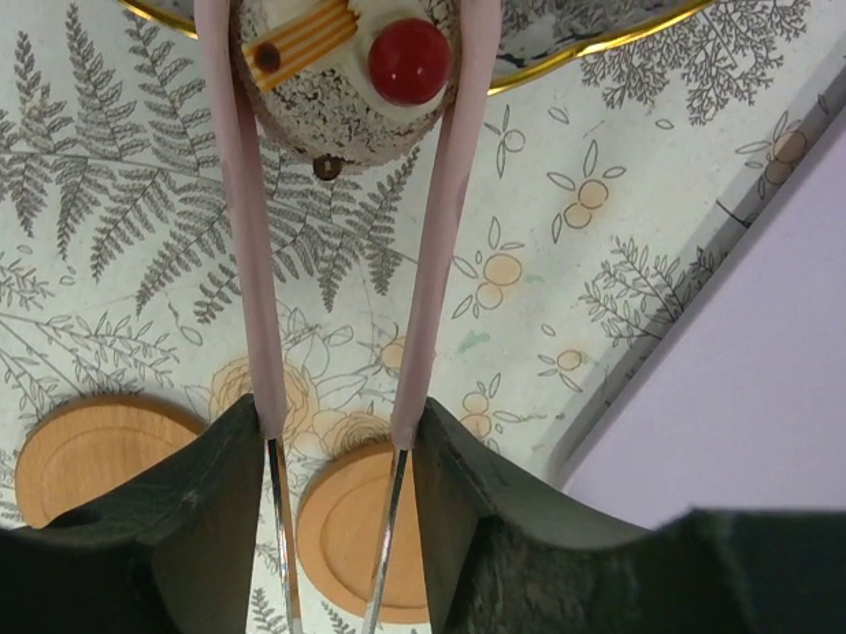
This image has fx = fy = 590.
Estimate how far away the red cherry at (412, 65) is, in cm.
9.2
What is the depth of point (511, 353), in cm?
21.1
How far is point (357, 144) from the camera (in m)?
0.109
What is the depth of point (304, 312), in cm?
20.6
